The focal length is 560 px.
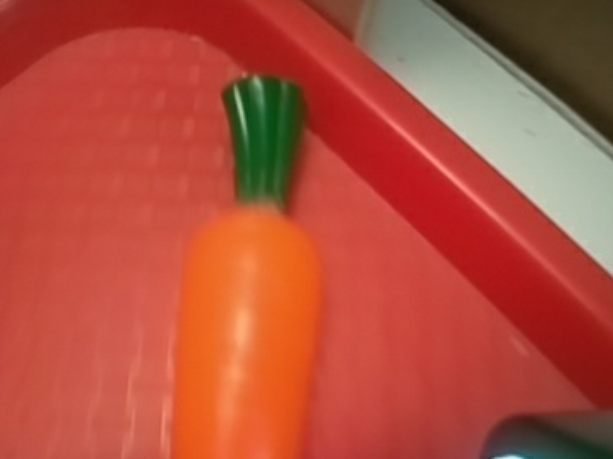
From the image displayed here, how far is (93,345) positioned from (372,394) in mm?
65

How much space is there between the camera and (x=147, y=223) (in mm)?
136

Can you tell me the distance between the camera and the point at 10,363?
4.72 inches

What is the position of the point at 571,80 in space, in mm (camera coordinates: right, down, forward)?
(71, -40, 155)

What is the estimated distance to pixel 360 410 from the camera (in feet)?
0.400

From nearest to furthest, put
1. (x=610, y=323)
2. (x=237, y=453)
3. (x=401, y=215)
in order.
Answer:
(x=237, y=453)
(x=610, y=323)
(x=401, y=215)

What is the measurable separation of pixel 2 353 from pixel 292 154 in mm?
82

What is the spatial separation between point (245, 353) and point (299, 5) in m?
0.087

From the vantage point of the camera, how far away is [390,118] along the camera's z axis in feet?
0.428

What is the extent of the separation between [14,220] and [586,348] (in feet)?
0.452

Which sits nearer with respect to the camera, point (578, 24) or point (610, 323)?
point (610, 323)

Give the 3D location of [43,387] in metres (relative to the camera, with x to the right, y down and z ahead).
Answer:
(-0.059, 0.035, 0.118)

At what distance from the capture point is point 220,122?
14.8 cm

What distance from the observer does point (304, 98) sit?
14.4cm

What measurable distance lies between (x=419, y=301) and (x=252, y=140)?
54 mm

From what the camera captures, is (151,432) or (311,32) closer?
(151,432)

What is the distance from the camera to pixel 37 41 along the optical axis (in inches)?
5.88

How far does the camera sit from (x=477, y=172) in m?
0.128

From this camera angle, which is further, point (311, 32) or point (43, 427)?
point (311, 32)

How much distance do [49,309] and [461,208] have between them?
0.321 ft

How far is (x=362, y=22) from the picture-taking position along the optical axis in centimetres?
13.6

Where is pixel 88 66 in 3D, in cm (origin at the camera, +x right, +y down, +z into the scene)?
(-5.9, -4.4, 15.2)

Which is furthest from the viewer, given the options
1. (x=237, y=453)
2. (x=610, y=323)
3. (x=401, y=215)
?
(x=401, y=215)
